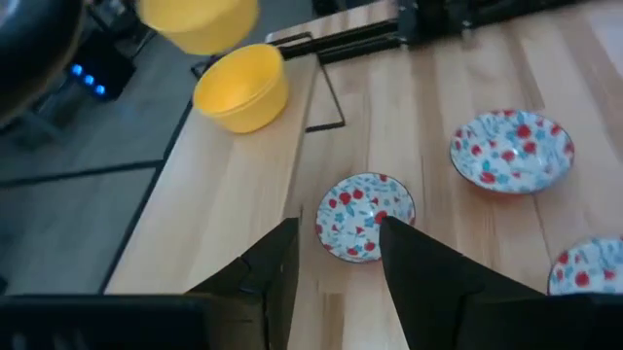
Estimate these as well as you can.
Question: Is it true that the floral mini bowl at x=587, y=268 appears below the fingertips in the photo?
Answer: yes

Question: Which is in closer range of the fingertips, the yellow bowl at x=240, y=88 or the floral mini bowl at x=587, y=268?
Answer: the floral mini bowl

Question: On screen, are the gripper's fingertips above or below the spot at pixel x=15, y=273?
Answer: above

